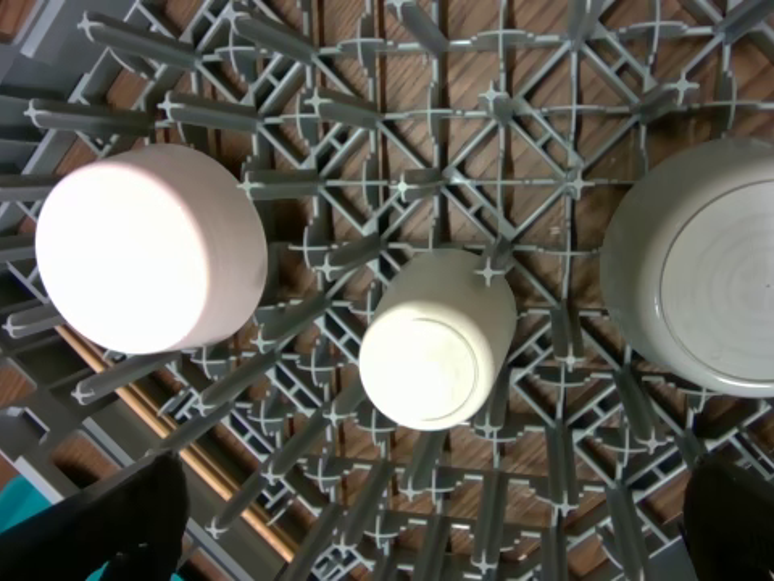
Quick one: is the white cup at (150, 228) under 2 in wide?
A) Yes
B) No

B

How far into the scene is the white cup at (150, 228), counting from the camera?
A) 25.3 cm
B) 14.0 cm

A

